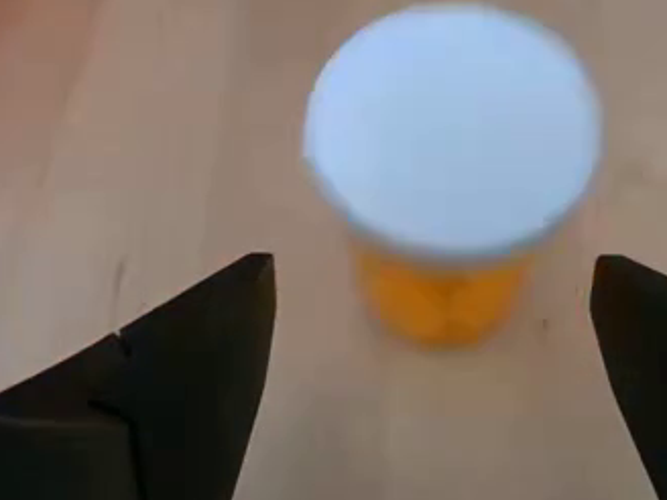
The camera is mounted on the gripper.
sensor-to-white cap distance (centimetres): 10.6
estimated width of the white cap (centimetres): 4.6
